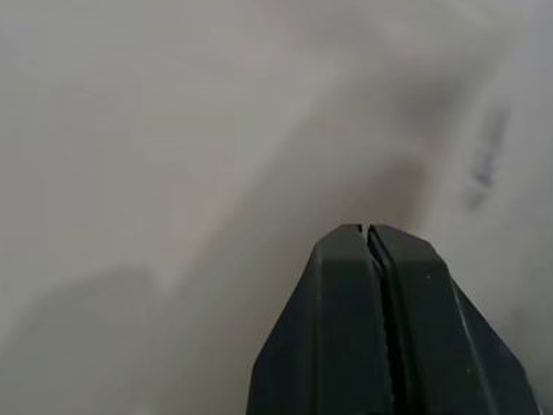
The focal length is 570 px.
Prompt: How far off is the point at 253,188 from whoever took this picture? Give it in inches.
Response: 8

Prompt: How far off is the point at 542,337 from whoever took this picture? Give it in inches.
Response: 3

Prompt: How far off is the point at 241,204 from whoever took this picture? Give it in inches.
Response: 7

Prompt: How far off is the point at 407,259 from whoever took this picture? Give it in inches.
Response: 3

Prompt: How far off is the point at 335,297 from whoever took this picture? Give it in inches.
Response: 3

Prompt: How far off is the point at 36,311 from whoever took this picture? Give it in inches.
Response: 6

